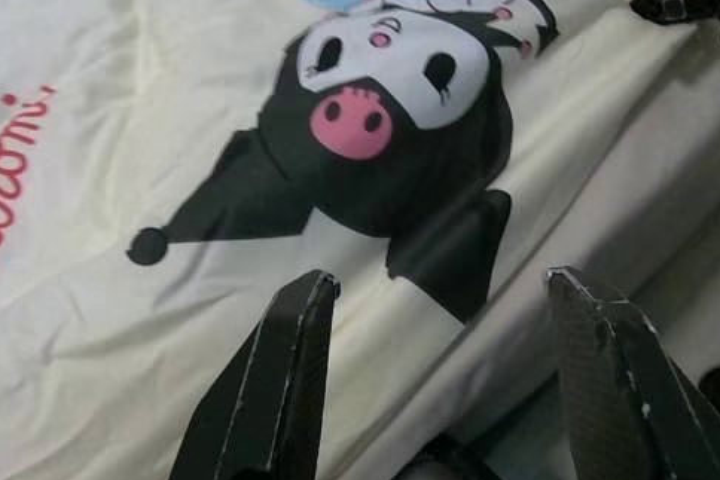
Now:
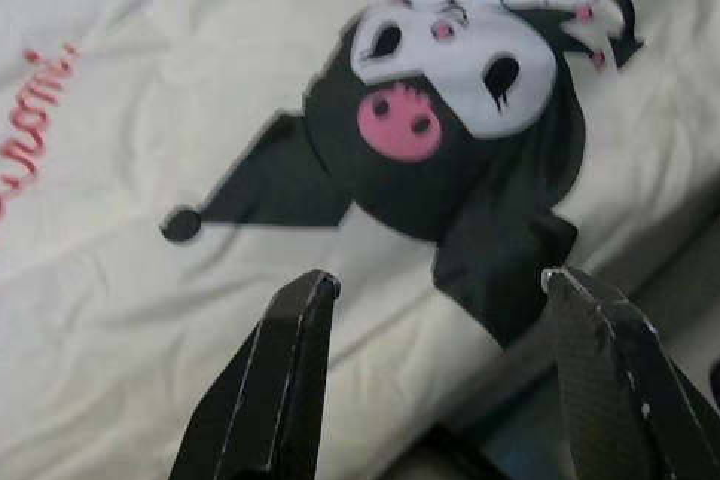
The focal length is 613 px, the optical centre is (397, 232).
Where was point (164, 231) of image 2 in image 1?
[132, 255]
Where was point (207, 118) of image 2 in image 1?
[170, 143]
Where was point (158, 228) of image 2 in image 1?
[127, 253]
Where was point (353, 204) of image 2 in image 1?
[314, 208]
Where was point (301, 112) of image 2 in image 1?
[256, 127]
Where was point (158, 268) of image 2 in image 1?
[130, 292]
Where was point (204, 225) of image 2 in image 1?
[171, 246]
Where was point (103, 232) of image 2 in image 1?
[76, 264]
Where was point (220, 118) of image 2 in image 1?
[183, 141]
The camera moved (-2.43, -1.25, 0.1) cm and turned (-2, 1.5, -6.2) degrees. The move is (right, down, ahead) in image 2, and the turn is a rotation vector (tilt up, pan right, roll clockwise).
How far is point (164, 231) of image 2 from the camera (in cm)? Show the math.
Match in image 1: (132, 255)
Lens distortion: small
With the camera's turn undone = (132, 255) rotated by (2, -1.5, 6.2) degrees = (113, 204)
Parallax in x = 113 - 164 = -51 px
Pixels from centre = 113 - 397 = -284 px
Depth = (focal length · move right - pixels from centre · move ahead) / parallax = (613 · (-2.43) - (-284) · 0.1) / (-51) = (-1489.59 - (-28.4)) / (-51) = -1461.19 / (-51) = 28.7 cm
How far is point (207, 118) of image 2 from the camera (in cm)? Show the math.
Match in image 1: (170, 143)
Lens distortion: small
With the camera's turn undone = (170, 143) rotated by (2, -1.5, 6.2) degrees = (162, 95)
Parallax in x = 162 - 207 = -45 px
Pixels from centre = 162 - 397 = -235 px
Depth = (focal length · move right - pixels from centre · move ahead) / parallax = (613 · (-2.43) - (-235) · 0.1) / (-45) = (-1489.59 - (-23.5)) / (-45) = -1466.09 / (-45) = 32.6 cm
